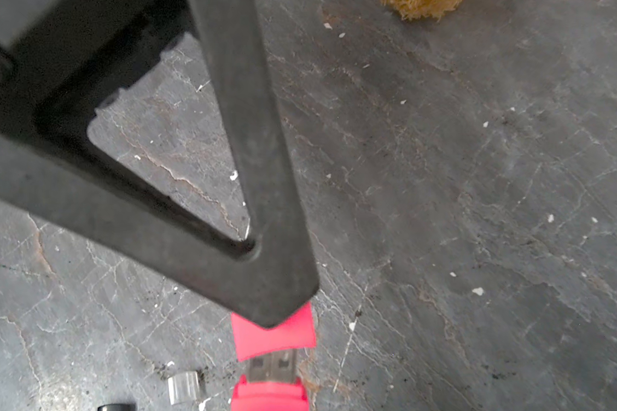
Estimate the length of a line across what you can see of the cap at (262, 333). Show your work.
Real span ~ 1.8 cm
Opposite edges: (234, 338), (314, 324)
Span in pixels = sqrt((314 - 234)**2 + (338 - 324)**2) = 81 px
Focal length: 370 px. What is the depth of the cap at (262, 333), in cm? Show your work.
Depth = focal length * real span / span in pixels = 370 * 1.8 / 81 = 8.2 cm
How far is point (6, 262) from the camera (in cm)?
23.1
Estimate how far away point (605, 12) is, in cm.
28.9
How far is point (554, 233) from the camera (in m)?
0.23
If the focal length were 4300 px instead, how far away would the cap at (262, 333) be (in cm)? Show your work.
Depth = focal length * real span / span in pixels = 4300 * 1.8 / 81 = 95.6 cm
